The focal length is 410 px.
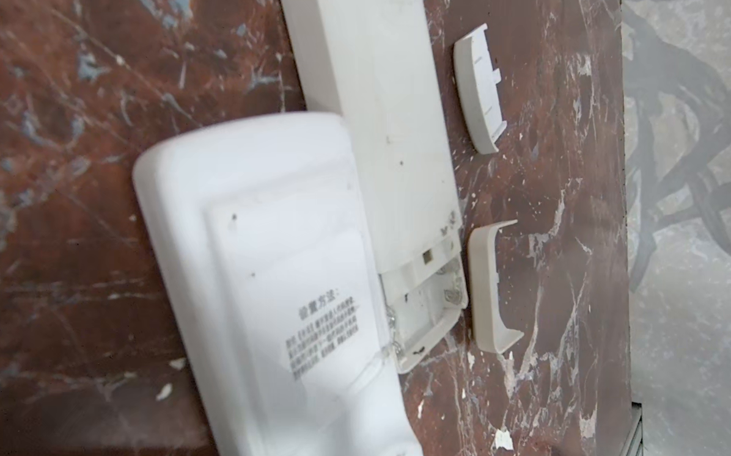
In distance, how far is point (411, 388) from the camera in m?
0.156

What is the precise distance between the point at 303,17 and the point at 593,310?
375mm

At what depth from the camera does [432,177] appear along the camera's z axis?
0.460 ft

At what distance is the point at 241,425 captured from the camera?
0.260 feet

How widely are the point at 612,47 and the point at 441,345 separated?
17.54 inches

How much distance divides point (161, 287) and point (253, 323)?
2.2 cm

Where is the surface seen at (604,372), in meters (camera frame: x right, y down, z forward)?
(0.229, 0.135, 0.425)

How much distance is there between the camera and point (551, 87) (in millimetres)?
310

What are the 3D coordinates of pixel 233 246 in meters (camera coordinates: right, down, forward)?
(-0.026, 0.004, 0.077)

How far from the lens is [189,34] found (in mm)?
92

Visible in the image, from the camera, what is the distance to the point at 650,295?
0.576 meters

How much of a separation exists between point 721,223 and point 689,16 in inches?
8.92

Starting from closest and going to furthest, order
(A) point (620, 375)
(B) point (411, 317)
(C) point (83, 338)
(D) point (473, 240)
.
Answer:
(C) point (83, 338)
(B) point (411, 317)
(D) point (473, 240)
(A) point (620, 375)

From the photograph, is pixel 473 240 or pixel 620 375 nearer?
pixel 473 240

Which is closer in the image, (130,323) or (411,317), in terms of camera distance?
(130,323)

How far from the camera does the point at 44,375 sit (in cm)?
6.4

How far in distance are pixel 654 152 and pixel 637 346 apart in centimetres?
23.4

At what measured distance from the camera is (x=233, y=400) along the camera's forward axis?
0.257 ft

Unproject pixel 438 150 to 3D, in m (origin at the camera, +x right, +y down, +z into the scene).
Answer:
(0.023, -0.023, 0.144)

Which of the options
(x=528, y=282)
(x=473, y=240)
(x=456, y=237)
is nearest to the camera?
(x=456, y=237)

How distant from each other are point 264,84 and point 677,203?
1.974 feet

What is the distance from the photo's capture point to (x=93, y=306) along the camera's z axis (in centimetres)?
7.1

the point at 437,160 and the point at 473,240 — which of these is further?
the point at 473,240
